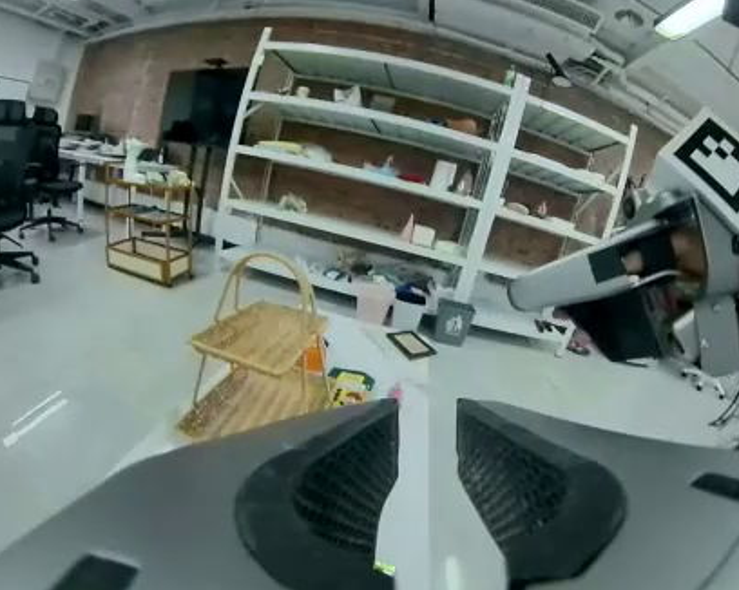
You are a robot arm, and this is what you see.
Query: Find the distance between the spot at 263,127 and the camera.
Result: About 2.40 m
Query: Calculate the distance from the spot at 263,127 to the spot at 542,96.
Result: About 2.71 m
Query: What's the distance to the spot at 370,190 from the camera position?
Result: About 2.40 m
